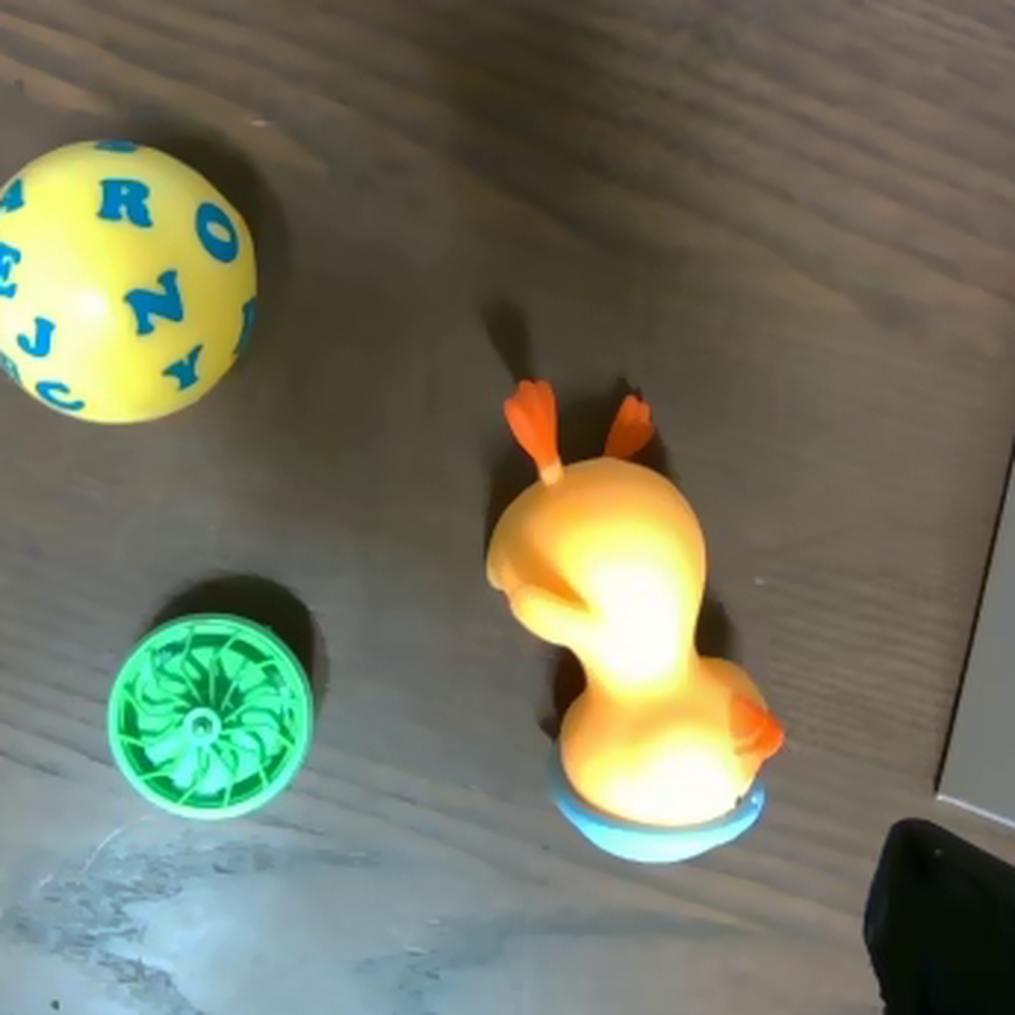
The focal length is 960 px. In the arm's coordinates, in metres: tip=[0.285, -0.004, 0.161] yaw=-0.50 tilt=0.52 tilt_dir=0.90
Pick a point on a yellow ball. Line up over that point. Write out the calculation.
Yellow ball: pixel (113, 249)
Where the gripper would land: (335, 686)
Error right in the image ≈ -0.050 m
Error up in the image ≈ 0.099 m
Image right, in the arm's axes = (cos(yaw), sin(yaw)) = (cos(-0.50), sin(-0.50)) = (0.878, -0.479)
Image up, in the arm's axes = (-sin(yaw), cos(yaw)) = (0.479, 0.878)
Move = error right × image right + error up × image up = -0.050 × (0.878, -0.479) + 0.099 × (0.479, 0.878) = (0.004, 0.111) m
Goal = tip + move = (0.285, -0.004) + (0.004, 0.111) = (0.289, 0.107) m
Distance to move = √(0.004² + 0.111²) = 0.111 m
Lined up before moving (within 0.02 m)? 0.111 ≥ 0.02, so no
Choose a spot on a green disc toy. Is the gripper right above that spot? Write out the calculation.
Green disc toy: pixel (210, 694)
Where the gripper would land: (335, 686)
Error right in the image ≈ -0.031 m
Error up in the image ≈ 0.001 m
Image right, in the arm's axes = (cos(yaw), sin(yaw)) = (cos(-0.50), sin(-0.50)) = (0.878, -0.479)
Image up, in the arm's axes = (-sin(yaw), cos(yaw)) = (0.479, 0.878)
Move = error right × image right + error up × image up = -0.031 × (0.878, -0.479) + 0.001 × (0.479, 0.878) = (-0.027, 0.016) m
Goal = tip + move = (0.285, -0.004) + (-0.027, 0.016) = (0.258, 0.012) m
Distance to move = √((-0.027)² + 0.016²) = 0.031 m
Lined up (within 0.02 m)? 0.031 ≥ 0.02, so no
